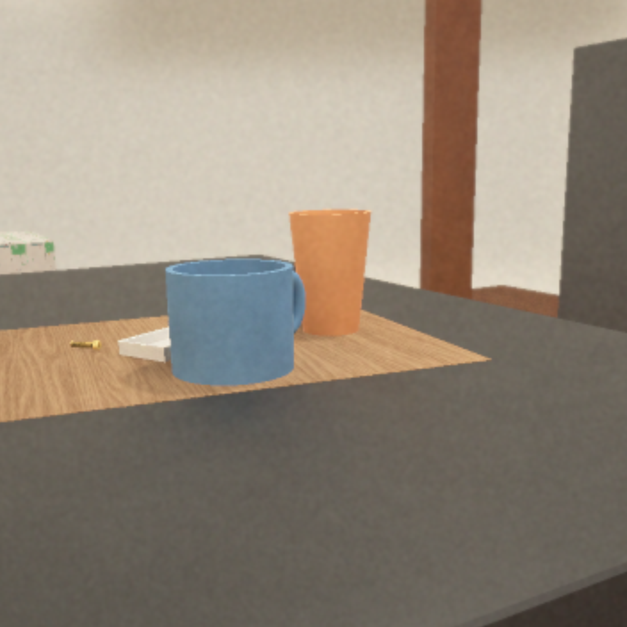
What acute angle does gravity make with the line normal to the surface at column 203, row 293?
Roughly 90 deg.
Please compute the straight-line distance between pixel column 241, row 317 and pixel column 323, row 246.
Roughly 6 inches.
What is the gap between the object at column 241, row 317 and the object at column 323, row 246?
Roughly 2 inches.
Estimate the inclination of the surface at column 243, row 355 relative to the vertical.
Roughly 1 deg.
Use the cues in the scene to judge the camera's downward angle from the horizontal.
Roughly 11 deg.
